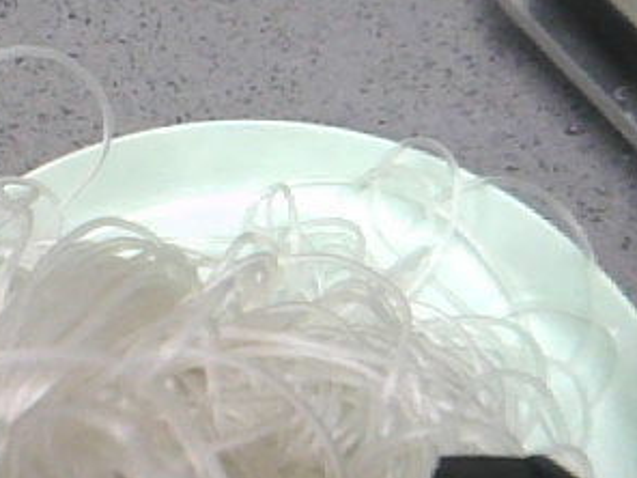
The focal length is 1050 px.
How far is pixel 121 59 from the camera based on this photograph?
0.989 feet

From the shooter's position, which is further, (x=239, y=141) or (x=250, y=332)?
(x=239, y=141)

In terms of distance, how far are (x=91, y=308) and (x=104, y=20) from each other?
14.8cm

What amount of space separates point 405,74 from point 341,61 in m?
0.018

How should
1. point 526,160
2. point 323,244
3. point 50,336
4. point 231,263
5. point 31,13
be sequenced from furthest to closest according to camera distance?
1. point 31,13
2. point 526,160
3. point 323,244
4. point 231,263
5. point 50,336

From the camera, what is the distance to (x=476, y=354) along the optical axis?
24.2 cm

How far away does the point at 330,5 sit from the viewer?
31.7 centimetres

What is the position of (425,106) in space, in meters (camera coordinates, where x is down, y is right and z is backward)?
(-0.036, 0.029, -0.295)

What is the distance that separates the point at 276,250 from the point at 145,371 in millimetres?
84

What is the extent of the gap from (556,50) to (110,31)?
124 millimetres

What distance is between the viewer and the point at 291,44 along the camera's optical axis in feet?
1.008

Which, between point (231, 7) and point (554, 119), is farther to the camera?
point (231, 7)

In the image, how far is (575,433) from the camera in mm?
231

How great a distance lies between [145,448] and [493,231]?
111mm

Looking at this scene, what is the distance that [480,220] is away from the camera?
0.821ft

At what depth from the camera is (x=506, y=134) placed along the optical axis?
0.951 feet

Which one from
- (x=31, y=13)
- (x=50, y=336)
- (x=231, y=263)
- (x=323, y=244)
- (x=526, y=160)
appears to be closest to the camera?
(x=50, y=336)

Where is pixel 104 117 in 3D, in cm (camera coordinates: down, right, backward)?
(-3.3, -5.8, -28.5)

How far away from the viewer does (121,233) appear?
256 mm

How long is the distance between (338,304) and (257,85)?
0.097m

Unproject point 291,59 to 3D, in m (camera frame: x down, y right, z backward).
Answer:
(-0.051, -0.008, -0.304)

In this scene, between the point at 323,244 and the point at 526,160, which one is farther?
the point at 526,160

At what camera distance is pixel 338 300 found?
0.740 feet
